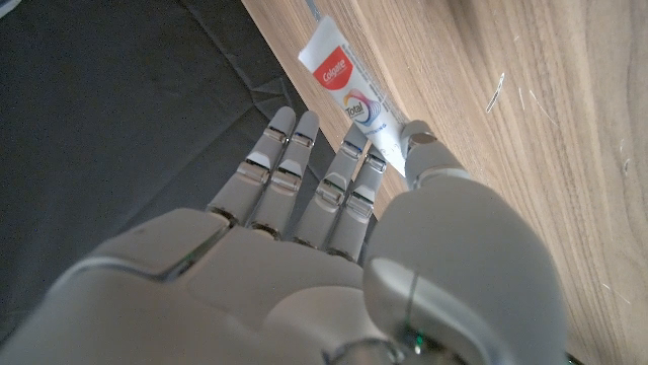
> What's nearer the camera in this picture, point 542,131 or point 191,157?
Point 542,131
> Say whether point 538,181 is located less than 53 cm from the camera that shot this. Answer yes or no.
Yes
> Along the viewing direction, how far away is point 143,169? [cm]
50.8 cm
